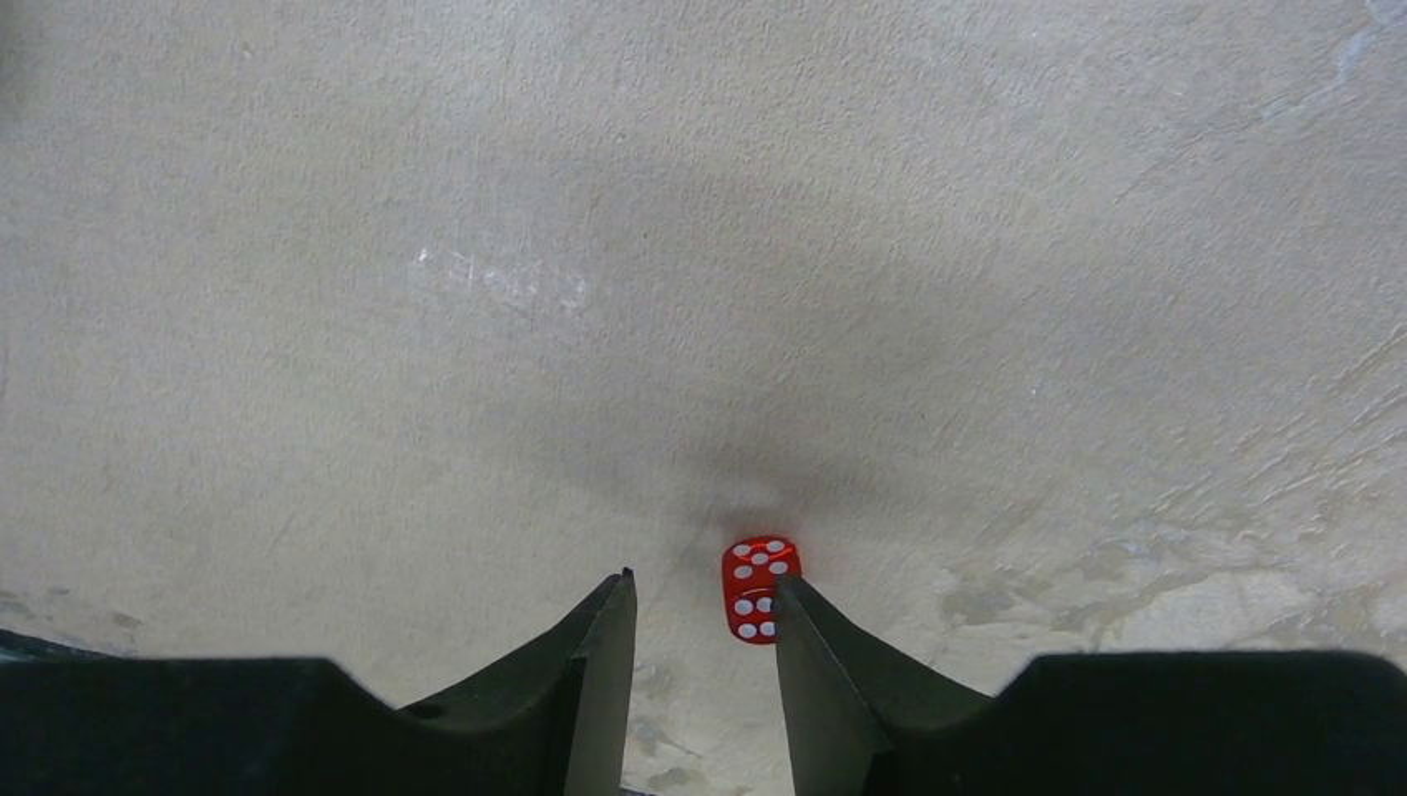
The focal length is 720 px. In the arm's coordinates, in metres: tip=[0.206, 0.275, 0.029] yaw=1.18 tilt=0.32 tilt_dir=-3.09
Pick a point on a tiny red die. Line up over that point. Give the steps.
Tiny red die: pixel (759, 556)
Where the gripper would land: (719, 517)
Gap right in the picture ≈ 0.010 m
Gap up in the picture ≈ -0.008 m
Picture right, in the arm's axes = (cos(yaw), sin(yaw)) = (cos(1.18), sin(1.18)) = (0.381, 0.925)
Picture up, in the arm's axes = (-sin(yaw), cos(yaw)) = (-0.925, 0.381)
Move = gap right × picture right + gap up × picture up = 0.010 × (0.381, 0.925) + (-0.008) × (-0.925, 0.381) = (0.011, 0.006) m
New position = tip + move = (0.206, 0.275) + (0.011, 0.006) = (0.217, 0.281) m
Distance to move = √(0.011² + 0.006²) = 0.013 m
Lined up before the move (within 0.02 m)? 0.013 < 0.02, so yes
